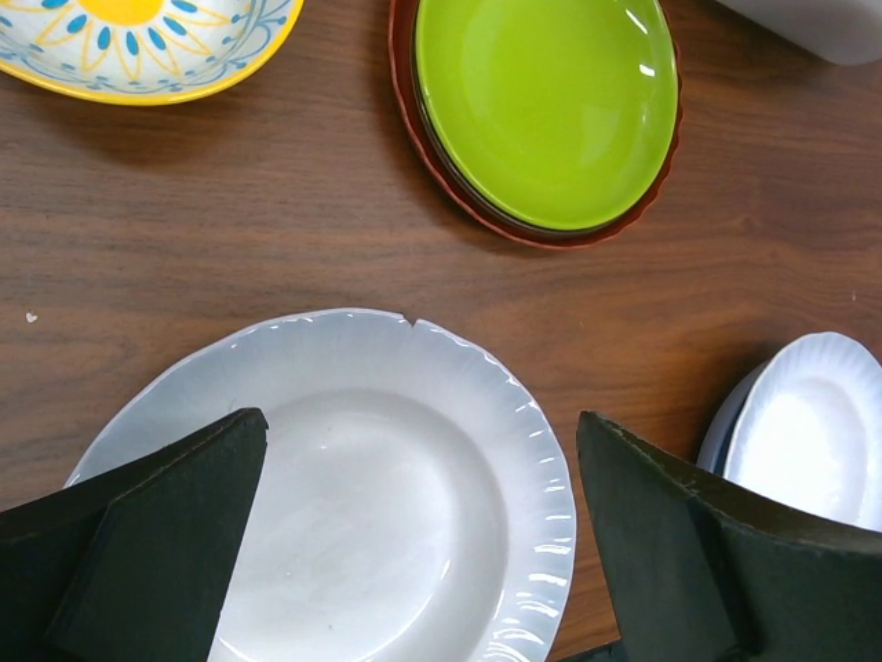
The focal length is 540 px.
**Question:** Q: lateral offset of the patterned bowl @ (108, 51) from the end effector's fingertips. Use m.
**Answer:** 0.114 m left, roughly.

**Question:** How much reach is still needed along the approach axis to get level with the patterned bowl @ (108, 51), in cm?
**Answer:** Estimated 12.4 cm.

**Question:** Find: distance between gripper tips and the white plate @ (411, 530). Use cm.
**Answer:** approx 12.1 cm

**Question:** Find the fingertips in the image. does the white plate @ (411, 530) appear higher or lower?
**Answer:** The white plate @ (411, 530) is lower in the image.

